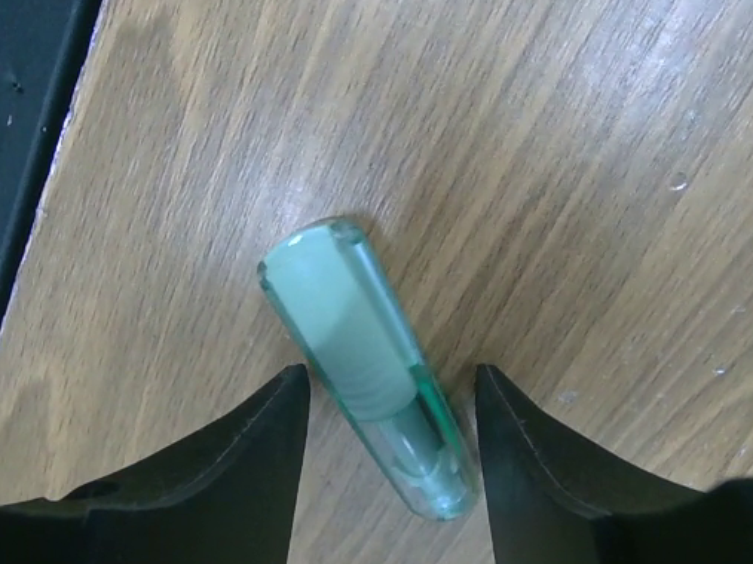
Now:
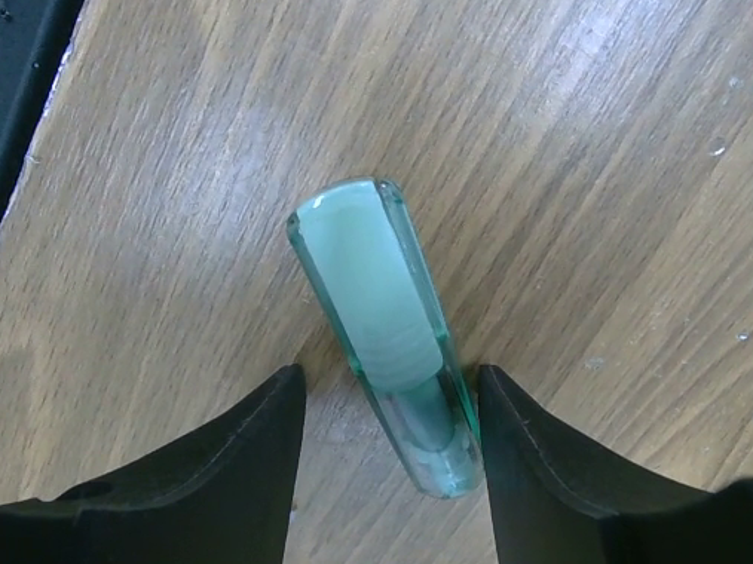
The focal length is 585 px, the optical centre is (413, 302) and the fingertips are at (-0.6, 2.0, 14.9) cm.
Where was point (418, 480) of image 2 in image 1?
[409, 504]
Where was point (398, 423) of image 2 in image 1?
[384, 448]
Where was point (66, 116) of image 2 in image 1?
[69, 173]
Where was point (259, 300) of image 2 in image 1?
[244, 336]
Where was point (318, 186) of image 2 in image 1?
[292, 228]
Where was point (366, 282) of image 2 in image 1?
[333, 321]
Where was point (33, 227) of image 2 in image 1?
[45, 272]
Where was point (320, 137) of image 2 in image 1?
[291, 183]
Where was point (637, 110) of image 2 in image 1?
[594, 149]
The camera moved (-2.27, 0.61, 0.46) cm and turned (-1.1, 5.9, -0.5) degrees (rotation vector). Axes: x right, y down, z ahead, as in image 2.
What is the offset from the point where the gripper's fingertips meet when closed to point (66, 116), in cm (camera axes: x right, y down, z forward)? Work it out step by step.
Same point in image 1: (69, 173)
Lens distortion: small
Without the rotation = (69, 173) rotated by (1.1, -5.9, 0.5) degrees = (-18, 148)
Parallax in x = -18 - 66 = -84 px
Pixels from centre = -18 - 413 = -431 px
Depth = (focal length × move right - pixels from centre × move ahead) / parallax = (585 × (-2.27) - (-431) × 0.46) / (-84) = (-1327.95 - (-198.26)) / (-84) = -1129.69 / (-84) = 13.4 cm
Right of the camera = (x - centre x) × depth / focal length = (66 - 413) × 13.4 / 585 = -7.9 cm
Down from the camera = (y - centre y) × depth / focal length = (116 - 302) × 13.4 / 585 = -4.3 cm
From the fingertips = (right, down, depth) - fingertips = (-7.9, -4.3, 13.4) - (-0.6, 2.0, 14.9) = (-7.3, -6.3, -1.5) cm
Between the fingers? no
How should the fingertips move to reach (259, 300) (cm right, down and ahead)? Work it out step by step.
Same point in image 1: (244, 336)
Lens distortion: small
Without the rotation = (244, 336) rotated by (1.1, -5.9, 0.5) degrees = (176, 324)
Parallax in x = 176 - 259 = -83 px
Pixels from centre = 176 - 413 = -237 px
Depth = (focal length × move right - pixels from centre × move ahead) / parallax = (585 × (-2.27) - (-237) × 0.46) / (-83) = (-1327.95 - (-109.02)) / (-83) = -1218.93 / (-83) = 14.7 cm
Right of the camera = (x - centre x) × depth / focal length = (259 - 413) × 14.7 / 585 = -3.9 cm
Down from the camera = (y - centre y) × depth / focal length = (300 - 302) × 14.7 / 585 = -0.1 cm
From the fingertips = (right, down, depth) - fingertips = (-3.9, -0.1, 14.7) - (-0.6, 2.0, 14.9) = (-3.3, -2.1, -0.2) cm
Between the fingers? maybe
